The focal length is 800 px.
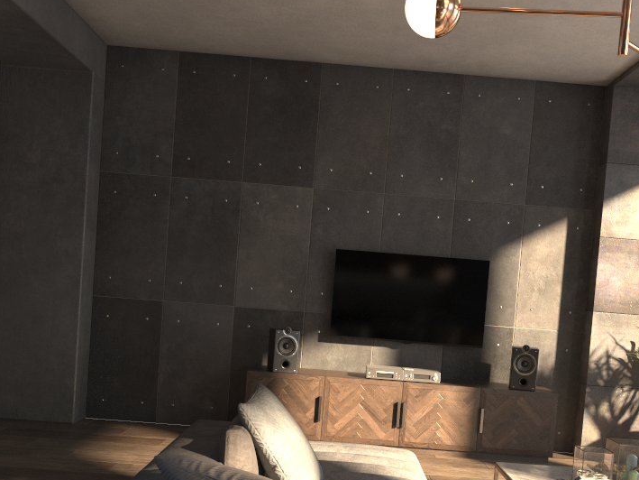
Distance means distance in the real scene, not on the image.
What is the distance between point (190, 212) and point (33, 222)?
1.21 m

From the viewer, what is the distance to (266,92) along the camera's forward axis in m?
6.72

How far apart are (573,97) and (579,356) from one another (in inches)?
84.1

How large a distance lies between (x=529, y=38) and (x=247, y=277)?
2835mm

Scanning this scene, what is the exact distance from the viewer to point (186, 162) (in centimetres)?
670

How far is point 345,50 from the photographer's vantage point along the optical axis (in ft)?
20.8

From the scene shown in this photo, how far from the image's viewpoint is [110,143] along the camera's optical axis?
6.73m

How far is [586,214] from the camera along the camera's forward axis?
6580 mm

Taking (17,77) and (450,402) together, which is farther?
(17,77)

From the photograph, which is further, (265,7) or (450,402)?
(450,402)

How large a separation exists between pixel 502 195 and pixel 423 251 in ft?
2.63

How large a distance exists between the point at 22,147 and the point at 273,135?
1959 mm

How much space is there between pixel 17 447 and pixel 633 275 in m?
4.81

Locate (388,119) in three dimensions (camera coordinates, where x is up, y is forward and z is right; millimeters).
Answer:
(978, 6677, 573)

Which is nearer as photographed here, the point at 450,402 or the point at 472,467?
the point at 472,467

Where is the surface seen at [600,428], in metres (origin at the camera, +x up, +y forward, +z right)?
(-1.52, 6.27, 2.29)

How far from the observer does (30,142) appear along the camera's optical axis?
21.1 feet

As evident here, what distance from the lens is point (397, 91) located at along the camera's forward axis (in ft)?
21.9

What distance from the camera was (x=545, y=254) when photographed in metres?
6.57

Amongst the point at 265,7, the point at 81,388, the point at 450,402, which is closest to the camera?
the point at 265,7

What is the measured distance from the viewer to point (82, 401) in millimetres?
6491

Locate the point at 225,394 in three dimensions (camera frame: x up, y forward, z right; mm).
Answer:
(-1285, 6568, -782)

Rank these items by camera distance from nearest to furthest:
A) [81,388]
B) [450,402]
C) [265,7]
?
1. [265,7]
2. [450,402]
3. [81,388]
